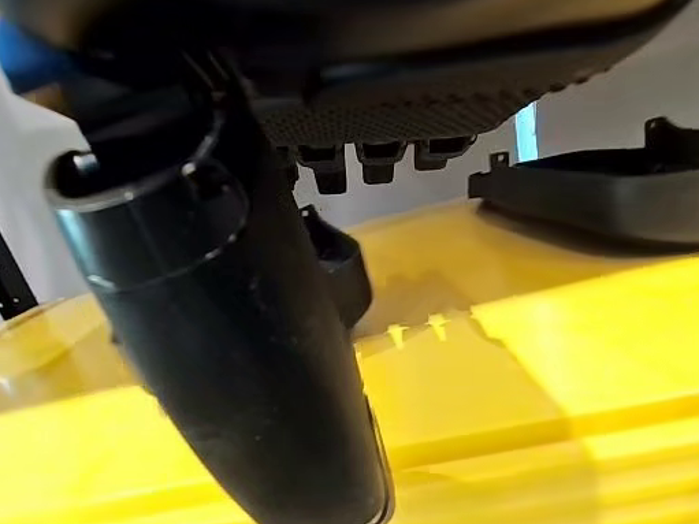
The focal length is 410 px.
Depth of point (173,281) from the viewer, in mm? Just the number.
55
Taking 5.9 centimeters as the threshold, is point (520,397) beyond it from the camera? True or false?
true
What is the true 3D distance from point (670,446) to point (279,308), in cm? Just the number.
12.1
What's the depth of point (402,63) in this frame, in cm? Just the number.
5.6
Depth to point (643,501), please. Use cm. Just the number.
11.0
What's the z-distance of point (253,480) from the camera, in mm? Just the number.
70
